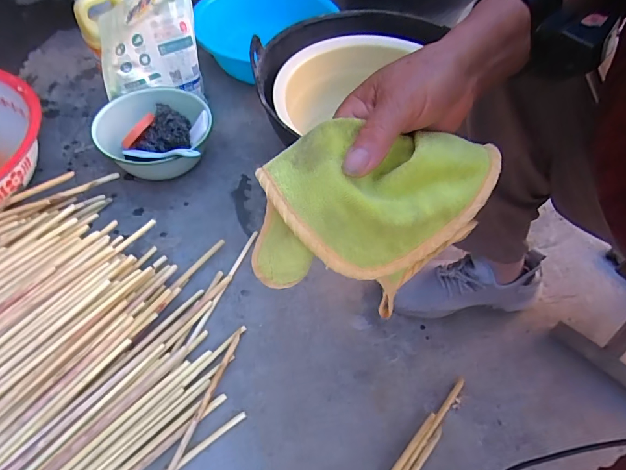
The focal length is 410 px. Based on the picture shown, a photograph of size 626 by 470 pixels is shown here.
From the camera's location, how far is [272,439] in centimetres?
52.9

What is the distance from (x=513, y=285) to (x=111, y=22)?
0.714 m

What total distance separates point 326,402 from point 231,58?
67.2 centimetres

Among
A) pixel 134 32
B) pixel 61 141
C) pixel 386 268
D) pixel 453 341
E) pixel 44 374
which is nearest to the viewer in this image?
pixel 386 268

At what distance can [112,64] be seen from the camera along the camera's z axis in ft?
2.296

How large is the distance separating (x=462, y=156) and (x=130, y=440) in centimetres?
50.8

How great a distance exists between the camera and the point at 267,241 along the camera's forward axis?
280 millimetres

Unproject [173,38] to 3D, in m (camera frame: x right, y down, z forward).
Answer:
(-0.252, -0.355, 0.741)

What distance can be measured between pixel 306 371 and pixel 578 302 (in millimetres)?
444

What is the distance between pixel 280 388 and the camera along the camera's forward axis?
564 millimetres

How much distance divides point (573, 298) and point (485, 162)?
527 millimetres

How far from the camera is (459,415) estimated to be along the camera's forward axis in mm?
555

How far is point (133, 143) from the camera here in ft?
2.436

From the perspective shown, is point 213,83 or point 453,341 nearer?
point 453,341

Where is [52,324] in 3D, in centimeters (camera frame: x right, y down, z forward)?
(-33.2, 11.5, 52.3)

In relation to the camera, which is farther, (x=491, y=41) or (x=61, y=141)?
(x=61, y=141)

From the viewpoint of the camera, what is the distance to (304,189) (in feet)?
0.776

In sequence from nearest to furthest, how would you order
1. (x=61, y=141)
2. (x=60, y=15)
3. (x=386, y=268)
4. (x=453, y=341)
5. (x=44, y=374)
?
(x=386, y=268) → (x=44, y=374) → (x=453, y=341) → (x=61, y=141) → (x=60, y=15)

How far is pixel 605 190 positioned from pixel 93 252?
1.926 ft

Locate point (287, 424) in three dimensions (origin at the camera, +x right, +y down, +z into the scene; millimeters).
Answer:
(-34, 250, 539)

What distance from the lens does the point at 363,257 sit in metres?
0.249

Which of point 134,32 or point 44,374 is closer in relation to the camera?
point 44,374

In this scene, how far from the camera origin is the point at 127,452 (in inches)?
19.72
